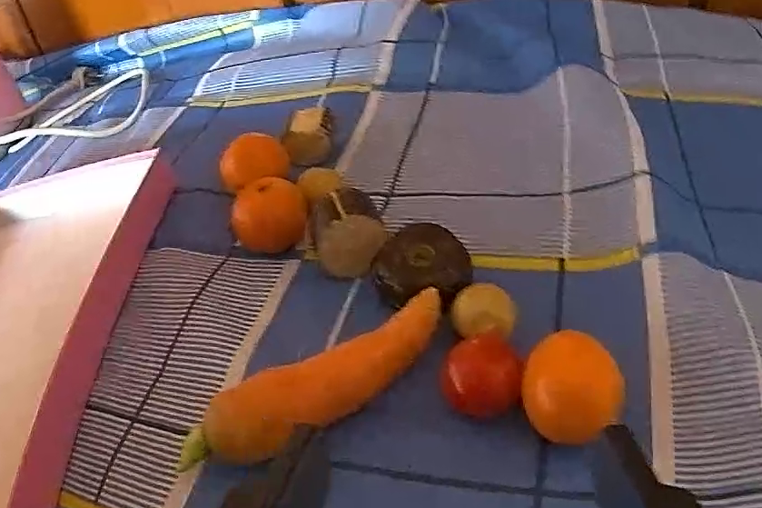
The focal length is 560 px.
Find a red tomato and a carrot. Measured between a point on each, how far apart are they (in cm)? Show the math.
Red tomato: pixel (479, 374), depth ~ 19.1 cm
Carrot: pixel (252, 420), depth ~ 18.3 cm
Offset in the image plane ~ 8.1 cm
Depth offset = 19.1 - 18.3 = 0.8 cm
Distance = sqrt(offset in the image plane**2 + depth offset**2) = sqrt(8.1**2 + 0.8**2) = 8.1 cm
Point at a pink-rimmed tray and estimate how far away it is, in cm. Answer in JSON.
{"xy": [64, 227], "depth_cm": 31.4}
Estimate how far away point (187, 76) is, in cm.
44.0
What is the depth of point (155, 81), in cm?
44.8
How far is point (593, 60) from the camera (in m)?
0.36
